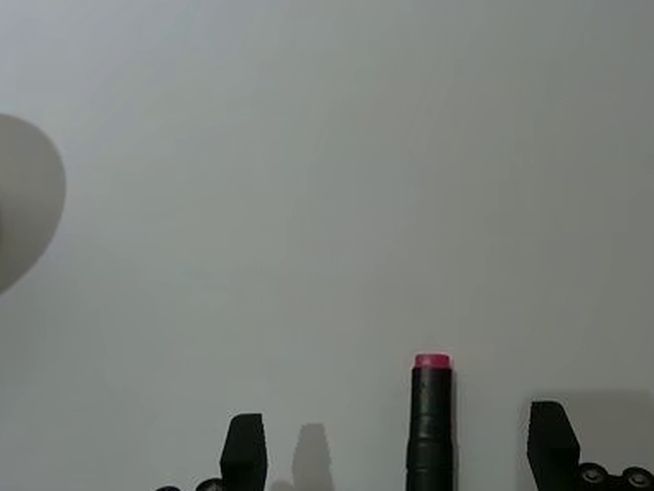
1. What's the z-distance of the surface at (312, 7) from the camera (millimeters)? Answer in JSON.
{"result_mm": 301}
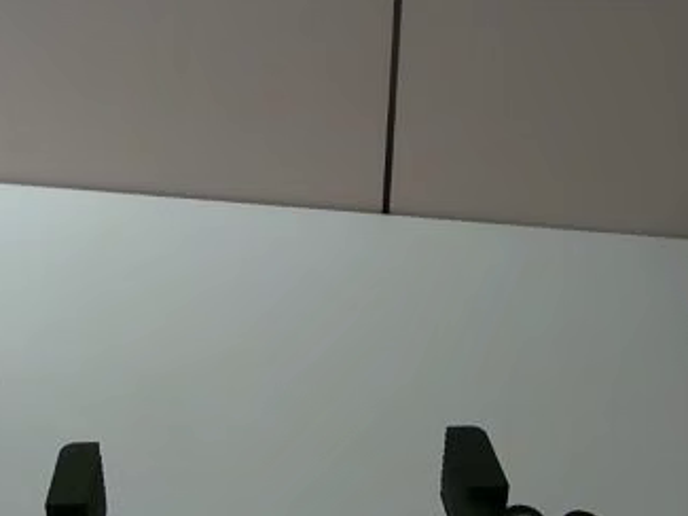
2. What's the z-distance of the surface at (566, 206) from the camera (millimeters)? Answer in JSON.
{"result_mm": 504}
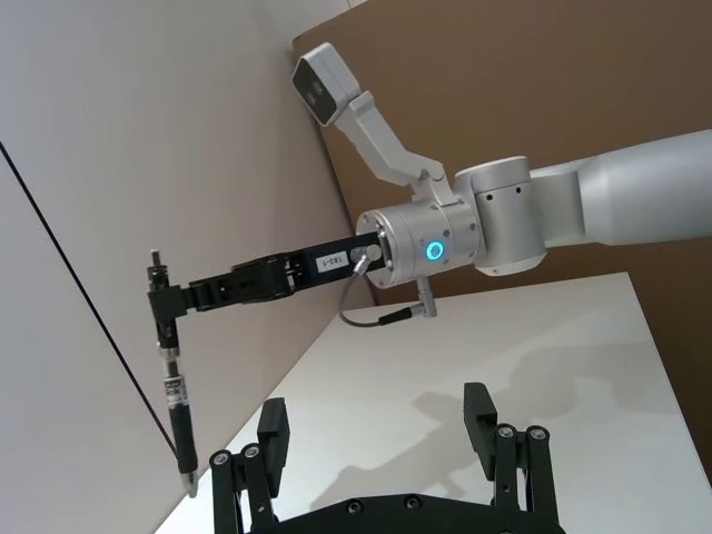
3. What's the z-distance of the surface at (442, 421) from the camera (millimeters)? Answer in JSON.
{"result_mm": 489}
